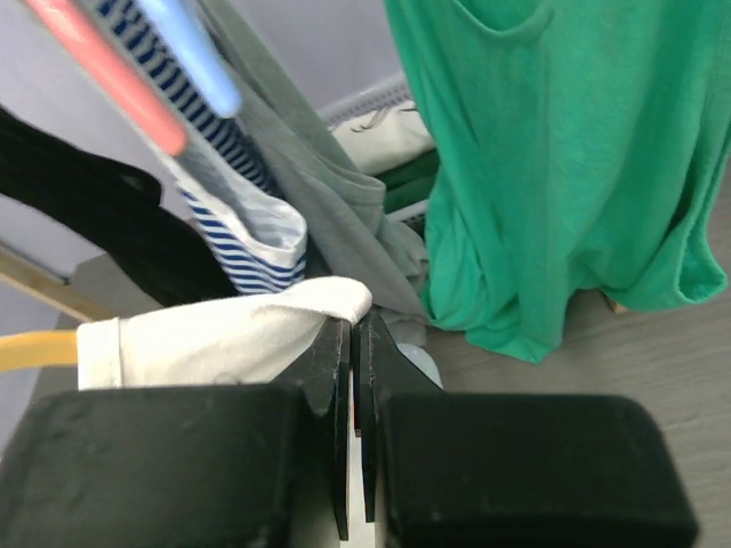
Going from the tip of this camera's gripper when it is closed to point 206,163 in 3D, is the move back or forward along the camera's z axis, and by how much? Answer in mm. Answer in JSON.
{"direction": "forward", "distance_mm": 69}

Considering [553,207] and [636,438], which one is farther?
[553,207]

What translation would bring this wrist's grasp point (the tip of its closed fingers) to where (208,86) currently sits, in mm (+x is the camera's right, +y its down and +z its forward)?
(-45, -75, -14)

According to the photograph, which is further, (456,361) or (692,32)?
(456,361)

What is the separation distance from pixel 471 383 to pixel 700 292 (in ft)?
0.857

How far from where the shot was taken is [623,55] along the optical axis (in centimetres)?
16.9

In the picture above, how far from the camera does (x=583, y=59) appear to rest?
0.187m

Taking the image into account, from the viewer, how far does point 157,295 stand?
42.0 centimetres

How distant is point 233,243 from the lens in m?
0.253

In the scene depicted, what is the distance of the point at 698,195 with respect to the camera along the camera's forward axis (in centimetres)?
21.9

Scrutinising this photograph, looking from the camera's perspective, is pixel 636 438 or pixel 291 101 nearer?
pixel 636 438

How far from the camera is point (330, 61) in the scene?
0.634m

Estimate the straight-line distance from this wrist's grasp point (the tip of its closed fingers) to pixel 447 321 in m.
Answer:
0.332

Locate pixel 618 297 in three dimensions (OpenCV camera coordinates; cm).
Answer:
(20.4, 1.9, 36.0)

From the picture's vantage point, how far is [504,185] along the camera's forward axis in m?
0.390

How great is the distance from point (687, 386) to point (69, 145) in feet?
1.839

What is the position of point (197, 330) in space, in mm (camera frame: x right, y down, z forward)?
(-50, 17, 132)

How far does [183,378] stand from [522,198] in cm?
30.2

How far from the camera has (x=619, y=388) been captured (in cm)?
42.3

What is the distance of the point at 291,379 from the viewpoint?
8.9 centimetres

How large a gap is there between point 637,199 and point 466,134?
0.661 feet

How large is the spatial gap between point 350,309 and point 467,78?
288 mm

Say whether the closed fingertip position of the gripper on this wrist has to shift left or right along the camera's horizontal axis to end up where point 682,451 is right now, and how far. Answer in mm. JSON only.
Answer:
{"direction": "right", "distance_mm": 25}

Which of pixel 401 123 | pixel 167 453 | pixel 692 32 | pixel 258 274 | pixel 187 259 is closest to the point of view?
pixel 167 453

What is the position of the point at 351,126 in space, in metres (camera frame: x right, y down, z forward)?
(-0.022, -0.199, 0.602)

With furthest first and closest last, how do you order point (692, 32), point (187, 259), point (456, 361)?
point (456, 361) → point (187, 259) → point (692, 32)

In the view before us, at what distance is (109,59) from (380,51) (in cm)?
55.4
